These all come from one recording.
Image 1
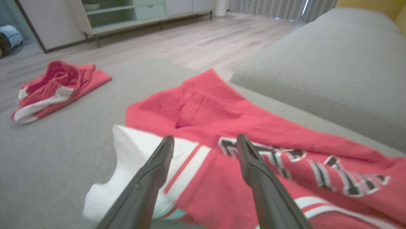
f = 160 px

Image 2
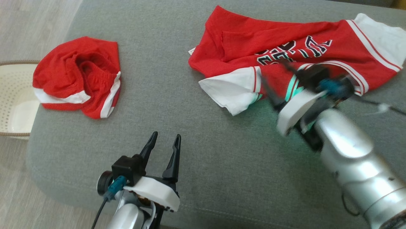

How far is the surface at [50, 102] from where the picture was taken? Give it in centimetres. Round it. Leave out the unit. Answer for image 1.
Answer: 25
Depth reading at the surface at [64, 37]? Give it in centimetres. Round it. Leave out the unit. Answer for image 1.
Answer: 166
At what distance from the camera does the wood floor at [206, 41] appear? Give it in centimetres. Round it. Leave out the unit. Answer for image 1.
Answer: 178
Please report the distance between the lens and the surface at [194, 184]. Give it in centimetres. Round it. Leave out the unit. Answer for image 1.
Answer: 12
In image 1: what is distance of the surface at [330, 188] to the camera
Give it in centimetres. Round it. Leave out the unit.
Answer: 13
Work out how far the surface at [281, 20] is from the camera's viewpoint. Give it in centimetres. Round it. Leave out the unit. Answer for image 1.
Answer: 278
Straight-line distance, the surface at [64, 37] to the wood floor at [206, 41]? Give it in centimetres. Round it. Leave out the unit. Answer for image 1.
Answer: 158
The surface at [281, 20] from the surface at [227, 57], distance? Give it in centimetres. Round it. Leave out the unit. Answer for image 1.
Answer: 223
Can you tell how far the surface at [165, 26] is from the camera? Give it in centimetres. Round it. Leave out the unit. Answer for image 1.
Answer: 235
